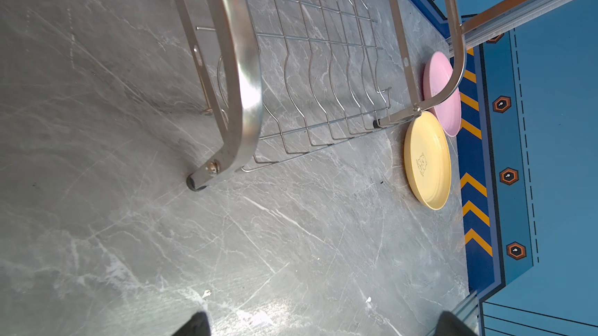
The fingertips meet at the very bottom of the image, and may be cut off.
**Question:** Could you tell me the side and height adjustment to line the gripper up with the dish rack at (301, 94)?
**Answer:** Shift it 2.6 centimetres left and 5.8 centimetres up.

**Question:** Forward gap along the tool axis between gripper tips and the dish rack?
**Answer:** 26.9 centimetres forward.

